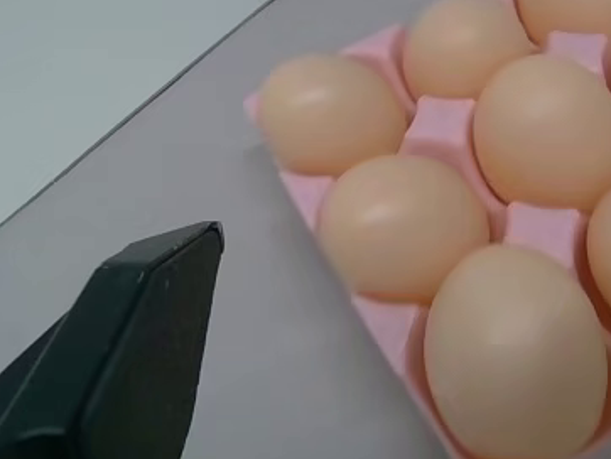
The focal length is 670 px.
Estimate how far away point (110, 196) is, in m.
0.212
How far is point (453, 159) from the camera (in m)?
0.166
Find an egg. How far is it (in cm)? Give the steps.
Position in the image: (515, 353)
Edges: (424, 358), (606, 358)
Size in pixels = 606 - 424 = 182 px
True size: about 3.6 cm
Distance = focal length * true size / size in pixels = 670 * 3.6 / 182 = 13.3 cm
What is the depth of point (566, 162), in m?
0.160
